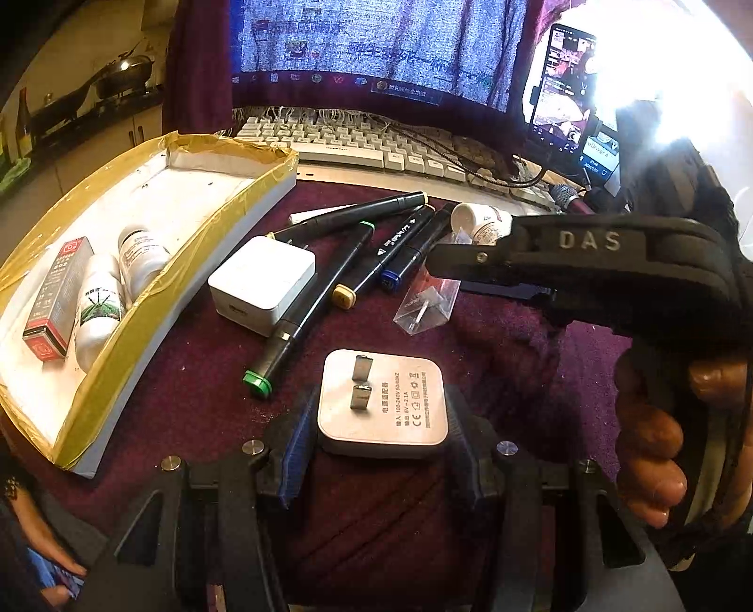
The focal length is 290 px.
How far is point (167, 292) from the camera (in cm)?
11.7
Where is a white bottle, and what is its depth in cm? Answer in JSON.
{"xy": [145, 258], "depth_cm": 11.4}
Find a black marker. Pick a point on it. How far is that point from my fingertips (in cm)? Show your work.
Where the fingertips would meet: at (377, 393), depth: about 13.1 cm
Black marker: at (312, 300), depth: about 14.9 cm
Forward = object depth - fingertip depth = 14.9 - 13.1 = 1.8 cm
Right of the fingertips: about -3.4 cm
Down from the fingertips: about -4.4 cm
Distance = sqrt(forward^2 + right^2 + down^2) = sqrt(1.8^2 + (-3.4)^2 + (-4.4)^2) = 5.8 cm
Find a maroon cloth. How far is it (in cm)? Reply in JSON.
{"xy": [375, 532], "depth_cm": 9.3}
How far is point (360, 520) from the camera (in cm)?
9.5
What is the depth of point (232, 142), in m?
0.224
